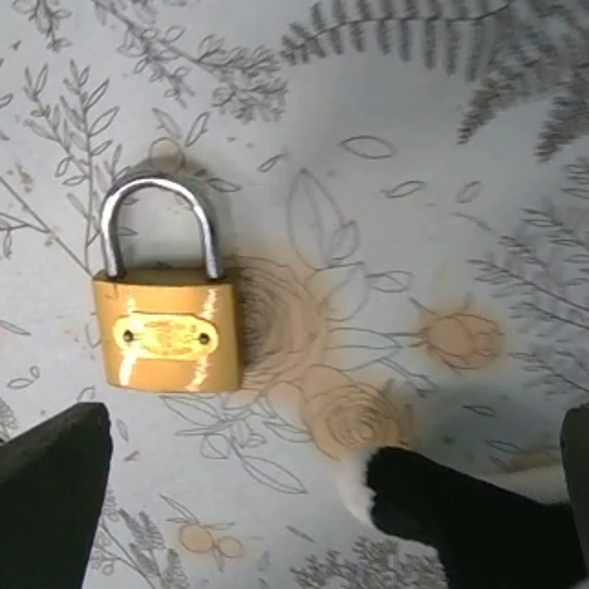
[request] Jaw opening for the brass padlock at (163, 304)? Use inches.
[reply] 1.4in
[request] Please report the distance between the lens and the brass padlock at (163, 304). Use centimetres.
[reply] 19.9cm
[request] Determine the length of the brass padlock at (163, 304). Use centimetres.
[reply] 5.6cm
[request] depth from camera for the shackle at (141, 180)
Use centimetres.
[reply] 19.4cm
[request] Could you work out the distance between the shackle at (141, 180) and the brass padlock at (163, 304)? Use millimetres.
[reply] 31mm
